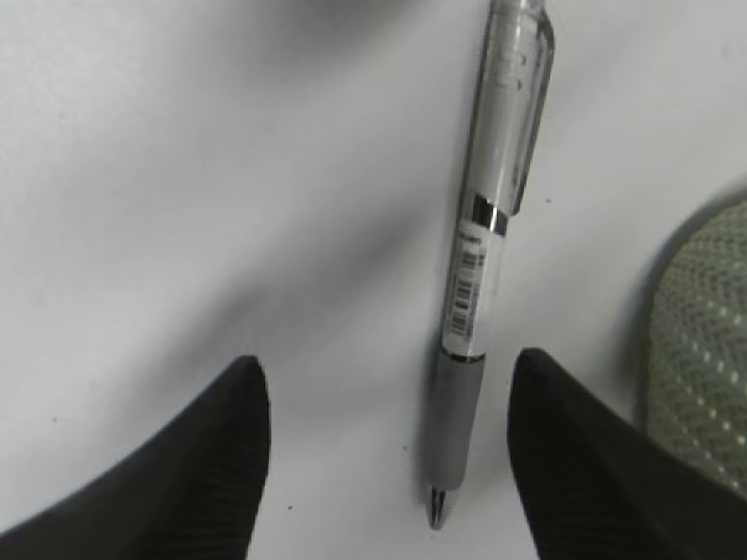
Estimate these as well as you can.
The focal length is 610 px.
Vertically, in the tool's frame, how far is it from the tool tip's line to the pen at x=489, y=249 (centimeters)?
2 centimeters up
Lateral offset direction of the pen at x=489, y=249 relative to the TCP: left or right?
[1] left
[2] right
[2] right
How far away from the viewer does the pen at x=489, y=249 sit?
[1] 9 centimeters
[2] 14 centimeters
[2] 14 centimeters
